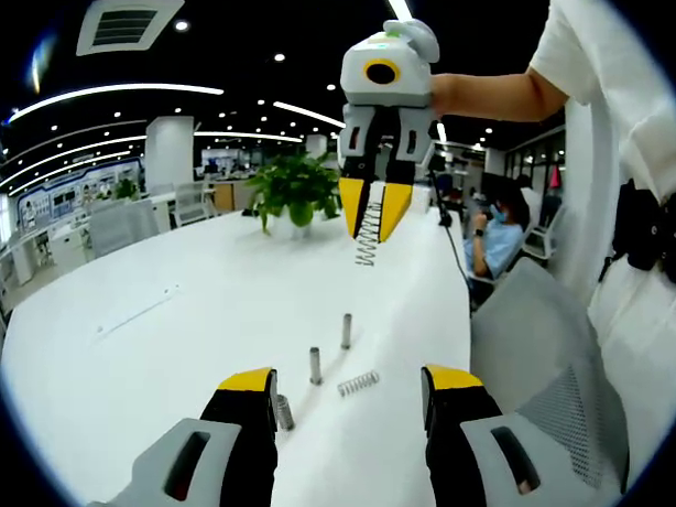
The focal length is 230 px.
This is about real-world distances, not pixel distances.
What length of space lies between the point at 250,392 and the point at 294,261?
556mm

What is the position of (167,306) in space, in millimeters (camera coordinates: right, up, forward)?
(-357, -108, 383)

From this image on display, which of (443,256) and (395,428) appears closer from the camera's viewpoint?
(395,428)

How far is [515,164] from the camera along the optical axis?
14.011ft

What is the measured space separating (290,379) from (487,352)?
0.309 m

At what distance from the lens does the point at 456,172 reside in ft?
15.896

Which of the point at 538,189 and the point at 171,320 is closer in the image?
the point at 171,320

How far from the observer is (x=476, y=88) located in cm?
20.7

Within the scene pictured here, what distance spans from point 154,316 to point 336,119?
20.452 feet

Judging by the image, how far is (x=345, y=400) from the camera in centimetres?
24.2

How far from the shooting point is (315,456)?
6.64 inches

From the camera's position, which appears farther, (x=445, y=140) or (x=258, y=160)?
(x=258, y=160)

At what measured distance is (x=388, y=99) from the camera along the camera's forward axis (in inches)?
6.87

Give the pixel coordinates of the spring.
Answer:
(367, 240)

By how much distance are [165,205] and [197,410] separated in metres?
2.822

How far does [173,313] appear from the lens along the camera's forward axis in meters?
0.367

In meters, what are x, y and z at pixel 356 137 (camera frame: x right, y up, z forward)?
(0.016, 0.106, 0.194)

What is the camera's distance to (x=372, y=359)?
12.20 inches
